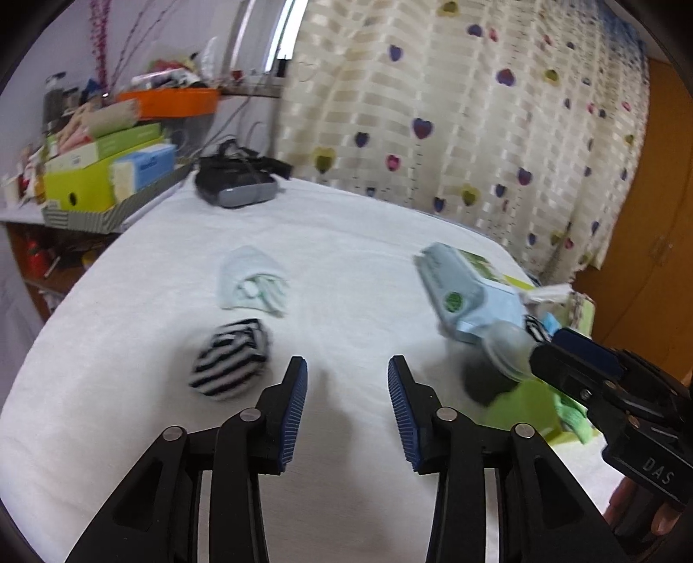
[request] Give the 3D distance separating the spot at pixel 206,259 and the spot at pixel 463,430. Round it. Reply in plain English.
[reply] The straight-line distance between the spot at pixel 206,259 and the spot at pixel 463,430 is 12 in.
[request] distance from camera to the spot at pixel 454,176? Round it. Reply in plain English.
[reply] Measured from the camera, the spot at pixel 454,176 is 27 in away.
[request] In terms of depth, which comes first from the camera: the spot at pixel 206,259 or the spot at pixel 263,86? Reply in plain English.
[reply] Between the spot at pixel 263,86 and the spot at pixel 206,259, the nearer to the camera turns out to be the spot at pixel 206,259.
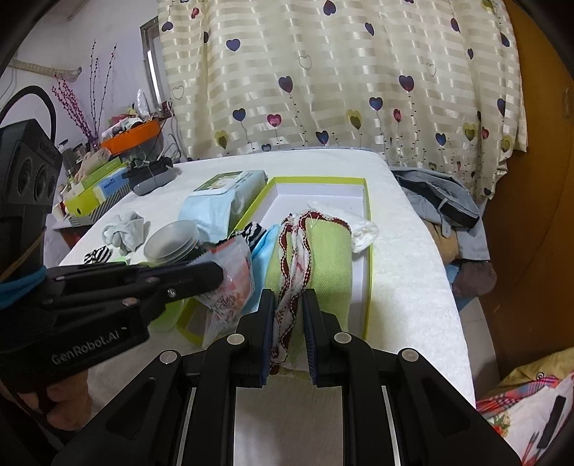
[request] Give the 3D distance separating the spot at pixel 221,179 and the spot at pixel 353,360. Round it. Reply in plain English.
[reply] The straight-line distance between the spot at pixel 221,179 and the spot at pixel 353,360 is 12 in.
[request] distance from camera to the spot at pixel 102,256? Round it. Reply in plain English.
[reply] Measured from the camera, the spot at pixel 102,256 is 12 in away.
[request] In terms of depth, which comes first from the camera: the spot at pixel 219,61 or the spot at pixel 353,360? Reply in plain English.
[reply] Between the spot at pixel 353,360 and the spot at pixel 219,61, the nearer to the camera turns out to be the spot at pixel 353,360.
